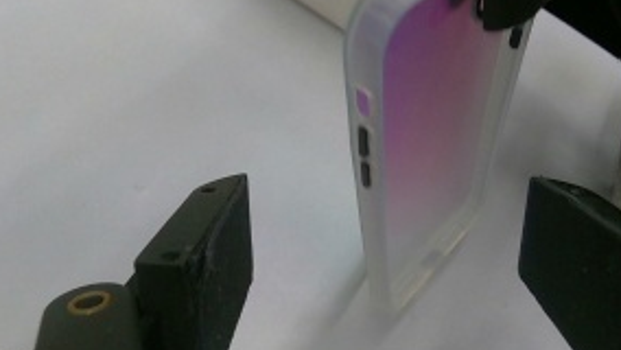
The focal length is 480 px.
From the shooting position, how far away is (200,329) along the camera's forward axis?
7.5 centimetres

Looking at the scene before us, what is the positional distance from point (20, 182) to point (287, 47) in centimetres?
17.4

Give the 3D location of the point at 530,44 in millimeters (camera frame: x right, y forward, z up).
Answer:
(194, 414, 115)

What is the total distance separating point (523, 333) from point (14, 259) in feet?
0.807

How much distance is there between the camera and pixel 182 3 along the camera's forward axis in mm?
309

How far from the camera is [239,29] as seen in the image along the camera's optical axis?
31.1 cm

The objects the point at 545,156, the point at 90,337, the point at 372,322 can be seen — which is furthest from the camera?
the point at 545,156

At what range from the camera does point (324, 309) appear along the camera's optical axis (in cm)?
22.2

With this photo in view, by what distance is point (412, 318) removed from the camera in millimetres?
233

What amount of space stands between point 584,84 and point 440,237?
25.4cm

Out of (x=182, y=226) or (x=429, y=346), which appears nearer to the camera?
(x=182, y=226)

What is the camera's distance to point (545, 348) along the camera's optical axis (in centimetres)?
24.5

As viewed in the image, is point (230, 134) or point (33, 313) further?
point (230, 134)

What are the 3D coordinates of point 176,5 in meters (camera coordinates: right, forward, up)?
(-0.083, 0.305, 0.104)

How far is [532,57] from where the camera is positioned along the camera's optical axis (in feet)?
1.323

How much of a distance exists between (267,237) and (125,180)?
0.072 metres

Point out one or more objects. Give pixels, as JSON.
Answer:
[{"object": "case", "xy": [427, 127]}]

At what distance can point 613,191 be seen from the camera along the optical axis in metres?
0.339
